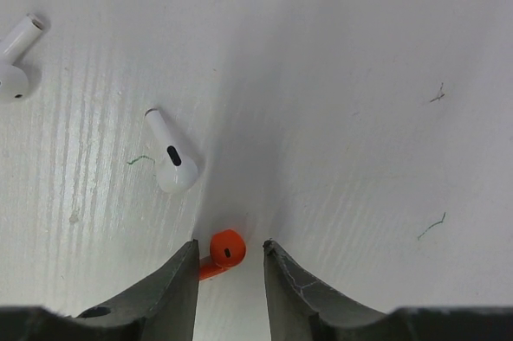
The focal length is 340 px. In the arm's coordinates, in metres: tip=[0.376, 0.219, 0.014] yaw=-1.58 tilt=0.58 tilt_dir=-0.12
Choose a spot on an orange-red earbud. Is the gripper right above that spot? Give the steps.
Orange-red earbud: at (227, 248)
Where the gripper would land: (231, 246)
Gap right in the image ≈ -0.001 m
Gap up in the image ≈ 0.000 m
Image right, in the arm's axes = (cos(yaw), sin(yaw)) = (cos(-1.58), sin(-1.58)) = (-0.009, -1.000)
Image up, in the arm's axes = (-sin(yaw), cos(yaw)) = (1.000, -0.009)
Move = gap right × image right + gap up × image up = -0.001 × (-0.009, -1.000) + 0.000 × (1.000, -0.009) = (0.000, 0.001) m
Target = tip + move = (0.376, 0.219) + (0.000, 0.001) = (0.376, 0.220) m
Distance to move = √(0.000² + 0.001²) = 0.001 m
Lined up (within 0.02 m)? 0.001 < 0.02, so yes
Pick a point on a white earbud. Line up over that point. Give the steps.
White earbud: at (5, 84)
Where the gripper would land: (231, 246)
Gap right in the image ≈ -0.076 m
Gap up in the image ≈ 0.067 m
Image right, in the arm's axes = (cos(yaw), sin(yaw)) = (cos(-1.58), sin(-1.58)) = (-0.009, -1.000)
Image up, in the arm's axes = (-sin(yaw), cos(yaw)) = (1.000, -0.009)
Move = gap right × image right + gap up × image up = -0.076 × (-0.009, -1.000) + 0.067 × (1.000, -0.009) = (0.068, 0.075) m
Target = tip + move = (0.376, 0.219) + (0.068, 0.075) = (0.444, 0.294) m
Distance to move = √(0.068² + 0.075²) = 0.101 m
Lined up to begin with (within 0.02 m)? 0.101 ≥ 0.02, so no
